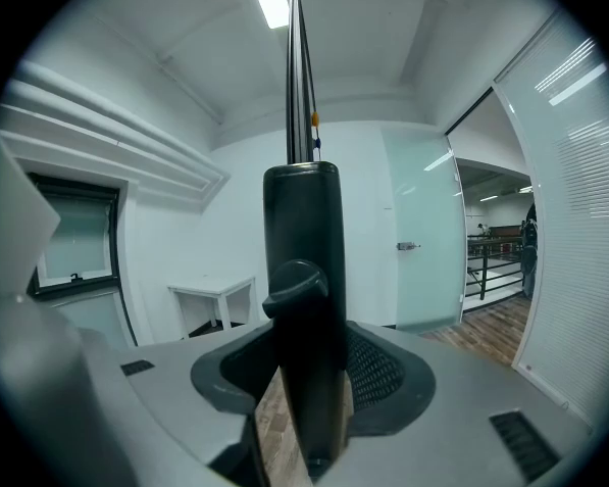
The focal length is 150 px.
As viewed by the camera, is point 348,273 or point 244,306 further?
point 244,306

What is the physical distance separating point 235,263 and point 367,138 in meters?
2.183

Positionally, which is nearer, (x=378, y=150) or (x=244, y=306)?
(x=378, y=150)

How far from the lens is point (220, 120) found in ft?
6.528

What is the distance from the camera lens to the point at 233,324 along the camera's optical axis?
1.880 m

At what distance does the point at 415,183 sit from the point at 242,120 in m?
2.539

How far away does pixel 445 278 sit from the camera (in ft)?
4.375

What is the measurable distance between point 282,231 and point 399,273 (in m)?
1.738

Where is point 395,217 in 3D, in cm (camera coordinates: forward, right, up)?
(145.6, 94.8, 27.0)

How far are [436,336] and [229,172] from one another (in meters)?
3.239

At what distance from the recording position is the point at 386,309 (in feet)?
4.916

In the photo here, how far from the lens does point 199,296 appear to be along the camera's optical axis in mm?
1786

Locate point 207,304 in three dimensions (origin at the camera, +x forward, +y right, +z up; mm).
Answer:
(1902, -1374, -858)

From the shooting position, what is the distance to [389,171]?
4.757 feet

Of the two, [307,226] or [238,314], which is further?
[238,314]

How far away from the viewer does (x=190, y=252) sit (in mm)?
1742

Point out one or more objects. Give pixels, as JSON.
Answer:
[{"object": "frosted glass door", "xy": [421, 230]}, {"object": "small black knob", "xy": [294, 285]}]

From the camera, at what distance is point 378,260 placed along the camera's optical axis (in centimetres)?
150.2
